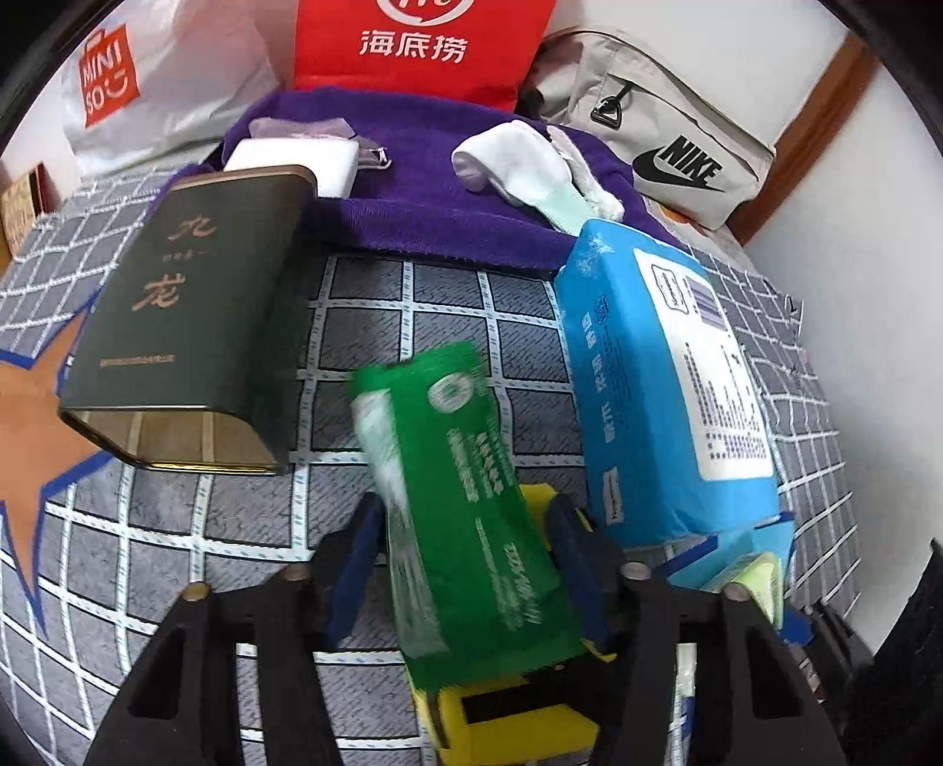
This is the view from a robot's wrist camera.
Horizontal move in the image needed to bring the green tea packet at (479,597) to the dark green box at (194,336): left.
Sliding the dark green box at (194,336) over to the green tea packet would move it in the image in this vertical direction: down.
